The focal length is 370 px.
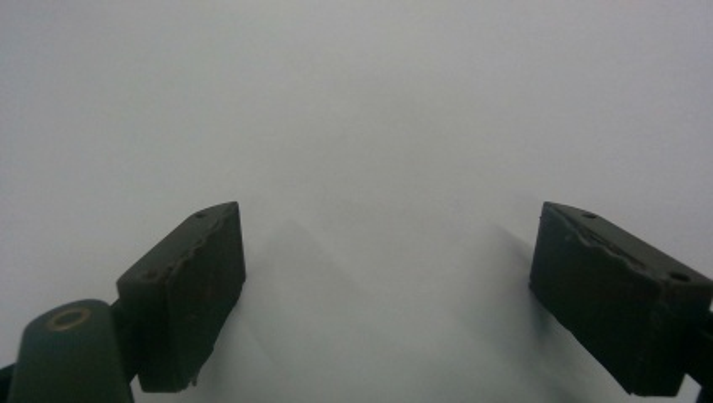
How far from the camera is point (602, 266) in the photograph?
6.5 centimetres

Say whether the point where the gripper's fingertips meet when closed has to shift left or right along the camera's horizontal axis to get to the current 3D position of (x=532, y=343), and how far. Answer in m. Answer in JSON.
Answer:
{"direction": "right", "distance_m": 0.036}

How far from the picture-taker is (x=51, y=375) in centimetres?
4.4

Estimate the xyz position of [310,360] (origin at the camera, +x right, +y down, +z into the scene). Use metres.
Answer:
(-0.011, 0.039, 0.088)

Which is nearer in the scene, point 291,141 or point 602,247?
point 602,247

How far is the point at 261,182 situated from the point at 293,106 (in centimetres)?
3.1

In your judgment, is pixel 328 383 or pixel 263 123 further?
pixel 263 123

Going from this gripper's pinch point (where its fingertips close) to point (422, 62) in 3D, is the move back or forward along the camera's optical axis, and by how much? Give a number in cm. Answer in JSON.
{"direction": "forward", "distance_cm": 2.4}

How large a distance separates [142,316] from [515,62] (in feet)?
0.460

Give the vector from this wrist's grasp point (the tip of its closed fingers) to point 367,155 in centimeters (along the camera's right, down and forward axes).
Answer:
(-0.5, -2.1, 0.3)

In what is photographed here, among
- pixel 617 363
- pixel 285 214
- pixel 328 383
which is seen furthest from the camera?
pixel 285 214

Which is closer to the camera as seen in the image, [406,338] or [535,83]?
[406,338]

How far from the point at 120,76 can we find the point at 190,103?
3.2cm

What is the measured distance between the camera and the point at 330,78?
0.435 feet

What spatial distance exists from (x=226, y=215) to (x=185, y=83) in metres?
0.076

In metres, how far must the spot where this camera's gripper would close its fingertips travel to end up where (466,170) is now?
0.030

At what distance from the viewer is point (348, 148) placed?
0.384 ft

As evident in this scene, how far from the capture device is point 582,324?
7.0 centimetres

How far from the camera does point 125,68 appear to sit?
0.135 metres

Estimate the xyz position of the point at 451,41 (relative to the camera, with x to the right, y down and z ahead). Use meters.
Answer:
(0.037, -0.062, 0.142)

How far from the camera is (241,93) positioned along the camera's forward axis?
0.129 metres

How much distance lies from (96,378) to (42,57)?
149 millimetres

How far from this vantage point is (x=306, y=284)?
0.099m

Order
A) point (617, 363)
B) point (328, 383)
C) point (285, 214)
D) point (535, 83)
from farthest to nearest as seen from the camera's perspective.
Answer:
point (535, 83) → point (285, 214) → point (328, 383) → point (617, 363)

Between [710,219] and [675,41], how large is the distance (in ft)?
0.261

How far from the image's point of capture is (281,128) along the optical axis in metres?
0.121

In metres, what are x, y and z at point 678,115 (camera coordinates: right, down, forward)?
(0.109, -0.029, 0.123)
